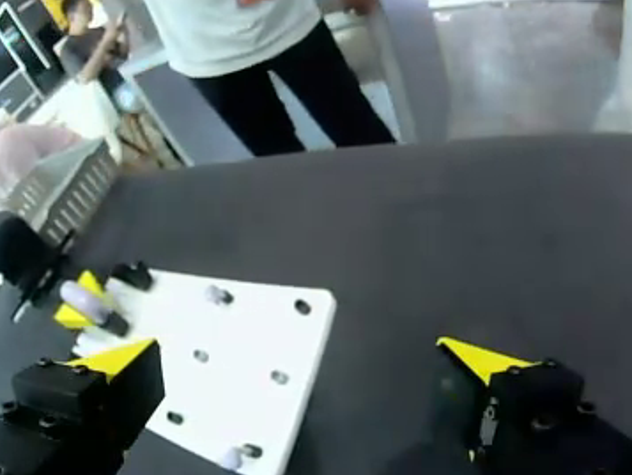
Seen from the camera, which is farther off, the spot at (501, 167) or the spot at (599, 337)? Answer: spot at (501, 167)
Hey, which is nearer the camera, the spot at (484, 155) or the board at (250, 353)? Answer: board at (250, 353)
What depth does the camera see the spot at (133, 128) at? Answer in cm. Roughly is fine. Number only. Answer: 205
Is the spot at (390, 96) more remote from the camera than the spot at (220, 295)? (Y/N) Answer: Y
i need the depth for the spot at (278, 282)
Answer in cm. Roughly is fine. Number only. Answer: 34
